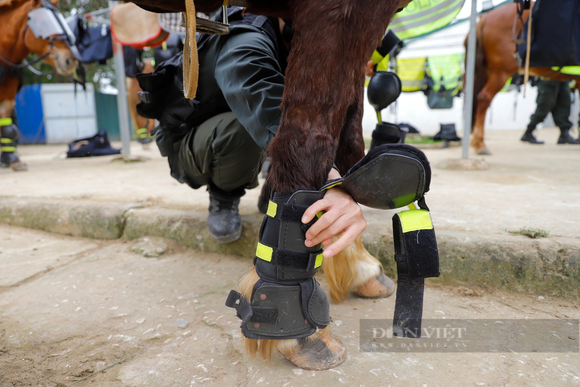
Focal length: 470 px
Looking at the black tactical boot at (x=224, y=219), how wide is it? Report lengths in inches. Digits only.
4.0
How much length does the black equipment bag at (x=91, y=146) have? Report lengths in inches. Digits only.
19.7
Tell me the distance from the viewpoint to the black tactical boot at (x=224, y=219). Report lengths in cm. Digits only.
143.8
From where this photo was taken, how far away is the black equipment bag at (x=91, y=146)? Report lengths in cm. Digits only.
453.1
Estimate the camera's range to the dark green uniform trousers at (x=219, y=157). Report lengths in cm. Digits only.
136.5
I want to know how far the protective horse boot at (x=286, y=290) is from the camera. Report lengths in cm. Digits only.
87.1
